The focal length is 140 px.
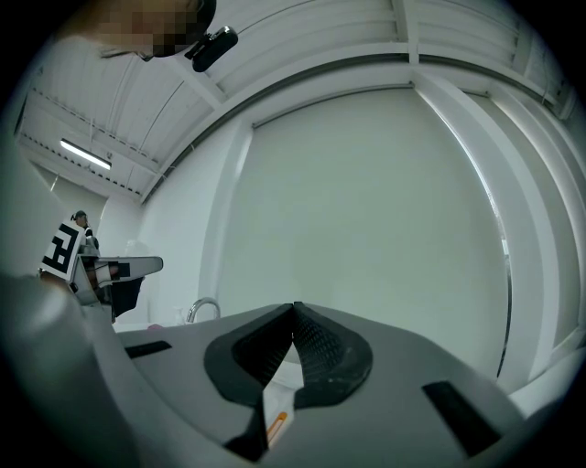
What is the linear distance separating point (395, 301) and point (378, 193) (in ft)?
1.465

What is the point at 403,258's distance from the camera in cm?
44.1

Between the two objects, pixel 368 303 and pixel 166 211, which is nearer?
pixel 368 303

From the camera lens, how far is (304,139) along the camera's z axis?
2.717 ft

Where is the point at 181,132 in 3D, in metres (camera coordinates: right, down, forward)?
(-1.543, -1.412, 1.324)

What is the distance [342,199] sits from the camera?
0.605 m

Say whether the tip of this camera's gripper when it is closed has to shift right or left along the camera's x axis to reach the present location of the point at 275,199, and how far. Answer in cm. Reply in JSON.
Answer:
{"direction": "left", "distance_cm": 10.0}

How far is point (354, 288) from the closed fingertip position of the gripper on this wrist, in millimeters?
471

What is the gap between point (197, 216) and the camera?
0.808 m

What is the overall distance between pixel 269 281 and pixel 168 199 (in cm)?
174.0

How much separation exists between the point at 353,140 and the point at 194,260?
3.776 ft

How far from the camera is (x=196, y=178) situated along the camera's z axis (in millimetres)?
1031

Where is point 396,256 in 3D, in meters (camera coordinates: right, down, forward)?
(0.387, 0.083, 0.455)

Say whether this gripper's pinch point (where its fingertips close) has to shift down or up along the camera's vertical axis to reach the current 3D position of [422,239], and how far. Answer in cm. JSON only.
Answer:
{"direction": "up", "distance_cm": 3.6}

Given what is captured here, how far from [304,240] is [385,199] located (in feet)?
1.326

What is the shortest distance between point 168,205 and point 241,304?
1.481 m

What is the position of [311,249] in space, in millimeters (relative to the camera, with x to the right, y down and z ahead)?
(77, 63, 598)

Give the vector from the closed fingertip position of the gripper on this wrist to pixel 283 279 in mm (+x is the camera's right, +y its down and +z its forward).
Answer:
(-41, 149, 501)

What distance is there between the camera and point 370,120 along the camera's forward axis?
0.666 meters

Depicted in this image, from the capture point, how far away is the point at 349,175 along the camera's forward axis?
0.625 metres

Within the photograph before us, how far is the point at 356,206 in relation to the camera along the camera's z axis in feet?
1.872

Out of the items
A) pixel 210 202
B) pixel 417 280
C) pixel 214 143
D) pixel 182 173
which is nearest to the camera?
pixel 417 280

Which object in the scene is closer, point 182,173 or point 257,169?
point 257,169

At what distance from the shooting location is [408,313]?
37.6cm

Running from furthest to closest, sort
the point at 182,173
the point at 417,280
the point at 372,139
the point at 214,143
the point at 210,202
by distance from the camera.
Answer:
the point at 182,173
the point at 214,143
the point at 210,202
the point at 372,139
the point at 417,280

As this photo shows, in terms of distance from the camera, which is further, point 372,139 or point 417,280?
point 372,139

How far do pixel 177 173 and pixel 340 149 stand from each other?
6.915ft
